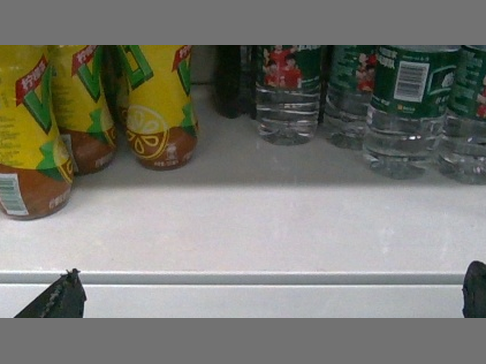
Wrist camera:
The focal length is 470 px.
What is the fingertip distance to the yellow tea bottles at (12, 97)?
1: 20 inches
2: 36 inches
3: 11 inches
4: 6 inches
3
